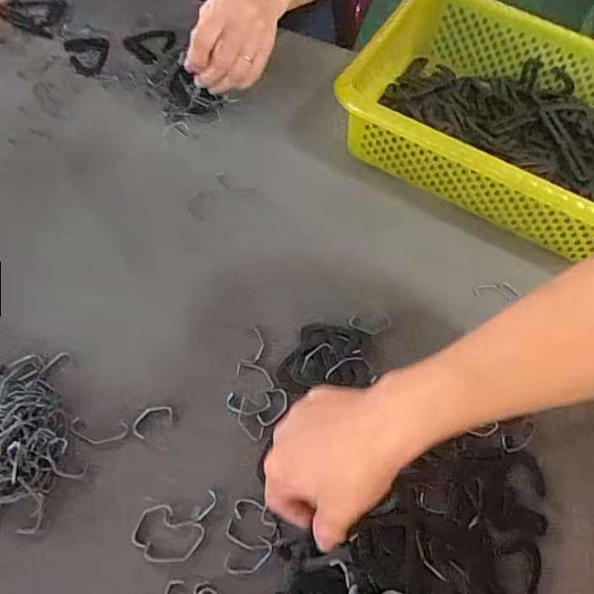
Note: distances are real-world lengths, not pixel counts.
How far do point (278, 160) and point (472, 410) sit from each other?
0.360 meters

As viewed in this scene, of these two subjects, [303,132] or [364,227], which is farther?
[303,132]

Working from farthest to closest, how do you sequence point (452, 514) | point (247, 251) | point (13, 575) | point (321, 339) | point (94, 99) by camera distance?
point (94, 99)
point (247, 251)
point (321, 339)
point (452, 514)
point (13, 575)

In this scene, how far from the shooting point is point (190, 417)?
41.4 centimetres

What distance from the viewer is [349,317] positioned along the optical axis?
1.544 ft

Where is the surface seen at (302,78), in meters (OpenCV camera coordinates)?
(0.006, -0.252, 0.596)

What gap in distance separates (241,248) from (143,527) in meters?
0.254

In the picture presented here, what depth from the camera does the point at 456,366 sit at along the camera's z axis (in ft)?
0.879

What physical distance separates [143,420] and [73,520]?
82 mm

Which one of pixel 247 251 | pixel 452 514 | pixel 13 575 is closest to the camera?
pixel 13 575

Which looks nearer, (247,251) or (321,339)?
(321,339)

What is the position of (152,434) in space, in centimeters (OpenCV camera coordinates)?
(-11.2, 10.6, 40.3)

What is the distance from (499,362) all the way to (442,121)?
0.396m

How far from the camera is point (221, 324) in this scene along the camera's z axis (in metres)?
0.460

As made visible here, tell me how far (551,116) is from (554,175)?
8.8 cm

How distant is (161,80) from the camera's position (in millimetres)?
586

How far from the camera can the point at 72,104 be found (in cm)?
55.9

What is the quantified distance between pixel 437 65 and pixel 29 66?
1.583 ft

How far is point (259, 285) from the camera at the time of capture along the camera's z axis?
1.576ft

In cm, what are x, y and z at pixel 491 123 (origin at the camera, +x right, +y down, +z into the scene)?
(21.8, -19.4, 58.1)

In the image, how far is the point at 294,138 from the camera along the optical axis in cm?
56.3

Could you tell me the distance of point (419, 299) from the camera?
0.490 meters

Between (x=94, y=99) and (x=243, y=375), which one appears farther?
(x=94, y=99)
